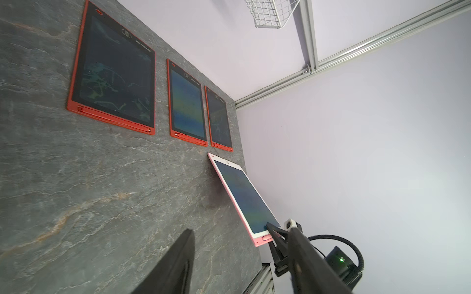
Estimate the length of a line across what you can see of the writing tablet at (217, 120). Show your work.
Real span: about 22.3 cm
Edge pixels: (213, 91), (222, 149)
Span in the image = sqrt((222 - 213)^2 + (149 - 91)^2) = 59 px
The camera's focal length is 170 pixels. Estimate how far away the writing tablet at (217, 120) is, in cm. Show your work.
Distance = focal length * real span / span in the image = 170 * 22.3 / 59 = 64.3 cm
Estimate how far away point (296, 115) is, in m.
0.765
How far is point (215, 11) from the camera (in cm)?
45.9
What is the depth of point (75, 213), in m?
0.225
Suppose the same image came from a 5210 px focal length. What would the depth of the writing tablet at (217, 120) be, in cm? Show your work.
Distance = focal length * real span / span in the image = 5210 * 22.3 / 59 = 1969.2 cm
